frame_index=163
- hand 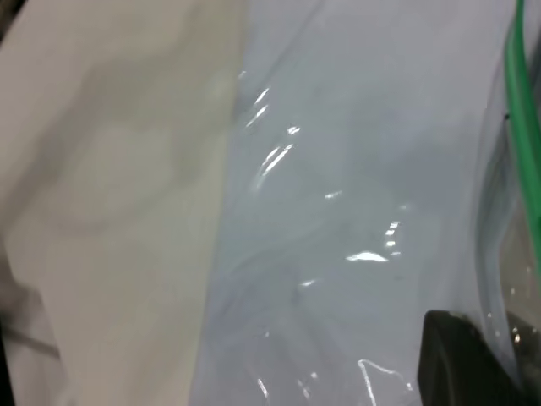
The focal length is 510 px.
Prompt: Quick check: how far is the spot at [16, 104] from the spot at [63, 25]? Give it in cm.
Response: 9.6

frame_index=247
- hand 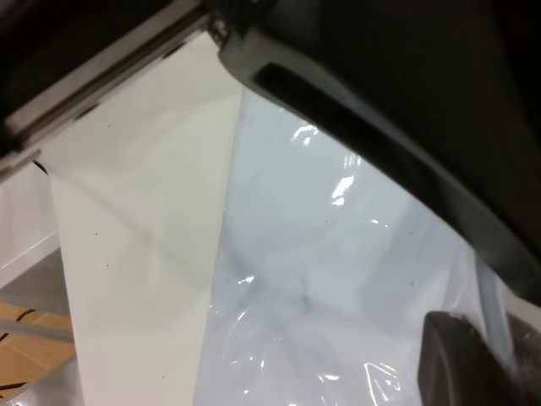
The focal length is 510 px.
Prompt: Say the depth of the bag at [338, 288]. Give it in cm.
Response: 24.6

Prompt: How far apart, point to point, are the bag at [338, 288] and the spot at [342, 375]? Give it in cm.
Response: 4.0

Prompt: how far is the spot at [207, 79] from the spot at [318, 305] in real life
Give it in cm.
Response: 17.2

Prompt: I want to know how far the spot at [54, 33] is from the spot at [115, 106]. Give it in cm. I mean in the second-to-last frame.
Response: 18.6

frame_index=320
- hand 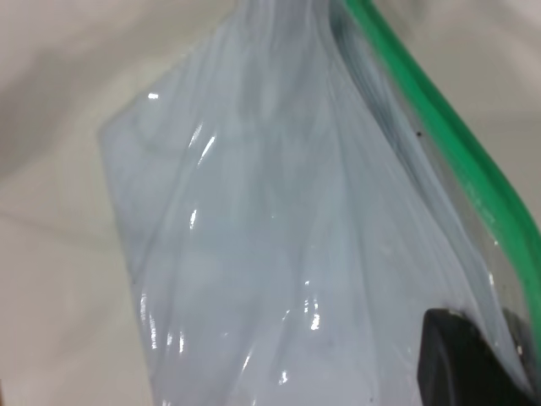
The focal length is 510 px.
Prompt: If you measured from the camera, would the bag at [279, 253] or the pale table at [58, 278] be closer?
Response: bag

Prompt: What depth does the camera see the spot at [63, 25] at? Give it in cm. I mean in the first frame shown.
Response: 52.5

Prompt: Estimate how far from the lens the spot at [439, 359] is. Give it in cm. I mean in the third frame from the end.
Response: 10.3

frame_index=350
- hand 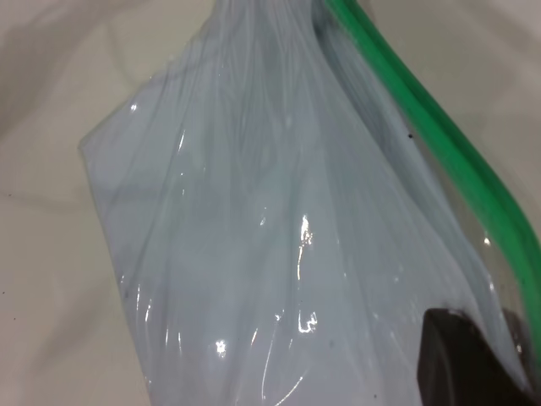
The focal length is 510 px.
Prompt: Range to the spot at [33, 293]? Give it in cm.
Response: 35.3

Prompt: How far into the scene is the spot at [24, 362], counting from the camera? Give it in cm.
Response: 33.5

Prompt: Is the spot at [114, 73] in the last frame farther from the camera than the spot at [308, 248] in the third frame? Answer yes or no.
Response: Yes

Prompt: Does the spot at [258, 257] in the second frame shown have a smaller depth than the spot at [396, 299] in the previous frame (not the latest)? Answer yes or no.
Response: No

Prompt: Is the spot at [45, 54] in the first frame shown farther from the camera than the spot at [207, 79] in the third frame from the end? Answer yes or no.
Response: Yes

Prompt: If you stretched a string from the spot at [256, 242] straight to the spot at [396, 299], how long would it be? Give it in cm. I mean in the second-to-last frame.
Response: 8.5

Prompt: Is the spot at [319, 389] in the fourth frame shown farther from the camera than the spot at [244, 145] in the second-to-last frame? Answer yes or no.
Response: No

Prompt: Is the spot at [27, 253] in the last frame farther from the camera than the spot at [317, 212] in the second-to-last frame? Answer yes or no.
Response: Yes

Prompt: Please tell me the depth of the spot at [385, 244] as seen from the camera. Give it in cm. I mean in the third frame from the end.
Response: 24.1

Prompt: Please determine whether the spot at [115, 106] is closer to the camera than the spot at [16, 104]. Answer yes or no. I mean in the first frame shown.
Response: Yes

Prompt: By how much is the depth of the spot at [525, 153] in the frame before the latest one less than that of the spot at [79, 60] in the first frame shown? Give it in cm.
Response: 25.7

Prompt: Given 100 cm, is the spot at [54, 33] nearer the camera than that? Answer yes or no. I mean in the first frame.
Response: Yes

